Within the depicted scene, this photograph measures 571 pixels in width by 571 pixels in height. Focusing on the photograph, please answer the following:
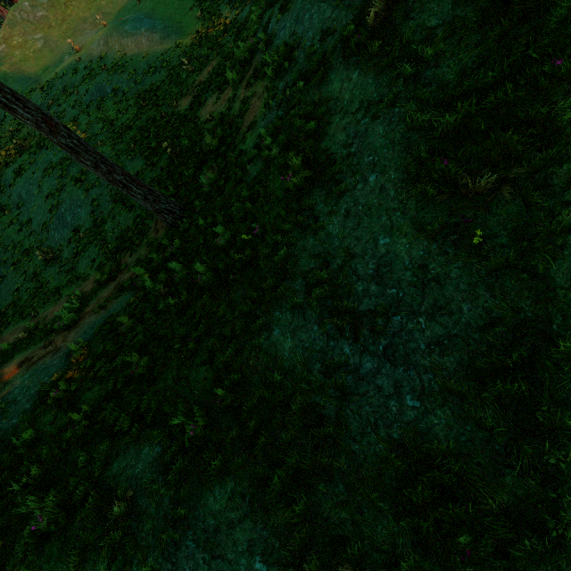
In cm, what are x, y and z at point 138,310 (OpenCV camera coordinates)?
(-355, 59, 691)

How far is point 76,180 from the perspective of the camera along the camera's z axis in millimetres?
14797

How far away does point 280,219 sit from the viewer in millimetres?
5102

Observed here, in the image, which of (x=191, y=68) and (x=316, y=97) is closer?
(x=316, y=97)

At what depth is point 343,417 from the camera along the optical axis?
3451 millimetres

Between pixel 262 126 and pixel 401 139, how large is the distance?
4.07 metres

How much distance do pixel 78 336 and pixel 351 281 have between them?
742cm

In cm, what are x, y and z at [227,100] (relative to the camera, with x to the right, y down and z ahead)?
(-215, -682, 1052)

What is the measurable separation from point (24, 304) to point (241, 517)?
1526cm

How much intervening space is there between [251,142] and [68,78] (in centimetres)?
2187

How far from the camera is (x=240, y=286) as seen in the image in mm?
5234

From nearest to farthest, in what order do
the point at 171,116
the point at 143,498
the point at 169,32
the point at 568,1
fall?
the point at 568,1, the point at 143,498, the point at 171,116, the point at 169,32

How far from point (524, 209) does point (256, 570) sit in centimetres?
480

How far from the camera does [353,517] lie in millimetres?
3084

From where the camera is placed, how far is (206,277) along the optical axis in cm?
579

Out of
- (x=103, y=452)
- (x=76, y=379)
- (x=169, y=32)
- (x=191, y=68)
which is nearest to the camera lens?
(x=103, y=452)

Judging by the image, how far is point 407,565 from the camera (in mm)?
2789

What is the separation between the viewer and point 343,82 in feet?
15.1

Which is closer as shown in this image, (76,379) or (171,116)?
(76,379)

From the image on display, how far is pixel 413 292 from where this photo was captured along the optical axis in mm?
3273

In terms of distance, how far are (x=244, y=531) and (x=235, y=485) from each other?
0.48 meters

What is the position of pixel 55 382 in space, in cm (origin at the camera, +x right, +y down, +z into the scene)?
(-503, 212, 625)

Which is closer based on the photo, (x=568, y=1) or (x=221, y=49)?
(x=568, y=1)
